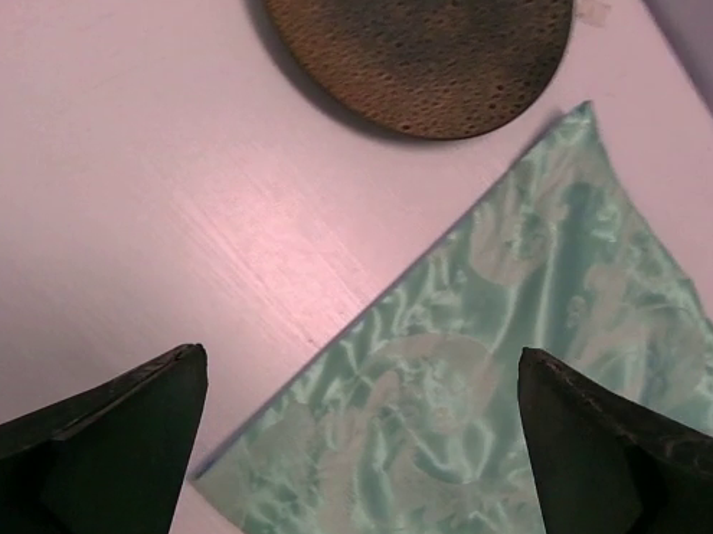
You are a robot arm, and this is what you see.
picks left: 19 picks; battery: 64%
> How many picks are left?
There are 19 picks left.
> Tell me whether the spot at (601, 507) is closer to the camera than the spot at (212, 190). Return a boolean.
True
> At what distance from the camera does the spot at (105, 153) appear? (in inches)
13.8 inches.
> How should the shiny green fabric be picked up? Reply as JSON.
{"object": "shiny green fabric", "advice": "pinch an edge or corner gently and lift slowly"}
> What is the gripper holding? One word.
Nothing
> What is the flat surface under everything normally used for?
Putting things on
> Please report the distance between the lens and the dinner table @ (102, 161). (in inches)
13.8 inches.
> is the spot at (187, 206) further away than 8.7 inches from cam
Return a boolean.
True
